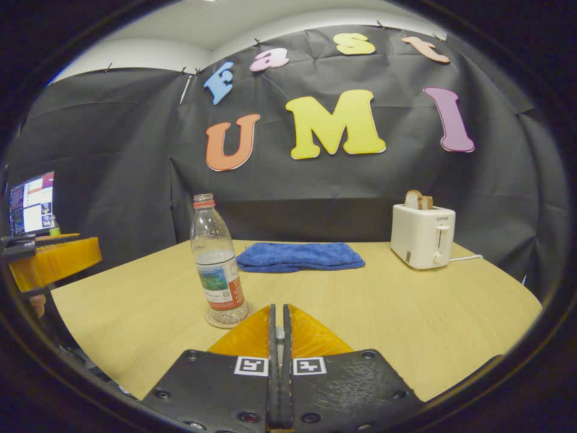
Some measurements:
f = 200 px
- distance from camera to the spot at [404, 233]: 19.9 inches
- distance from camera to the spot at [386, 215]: 26.7 inches
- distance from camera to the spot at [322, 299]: 13.9 inches
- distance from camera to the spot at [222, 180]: 35.3 inches
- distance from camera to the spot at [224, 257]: 10.5 inches
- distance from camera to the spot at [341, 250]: 23.6 inches
